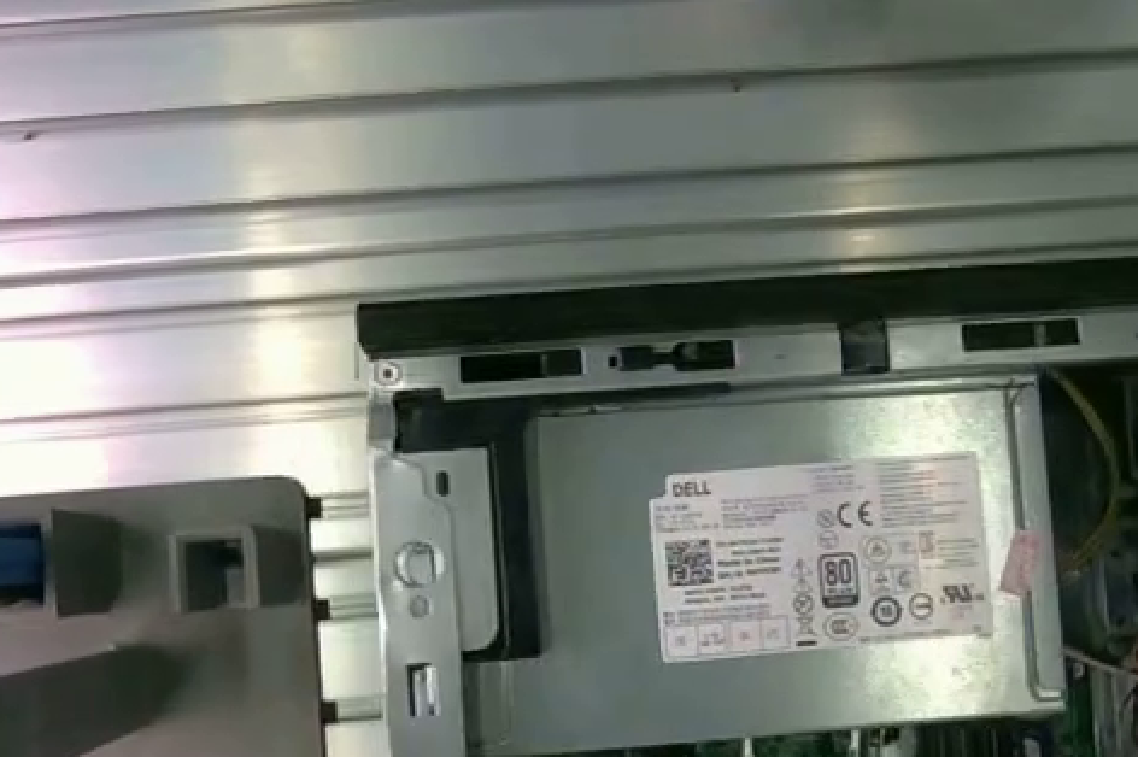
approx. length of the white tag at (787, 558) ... 7.7 cm
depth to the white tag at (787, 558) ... 21.8 cm
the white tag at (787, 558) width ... 4.2 cm
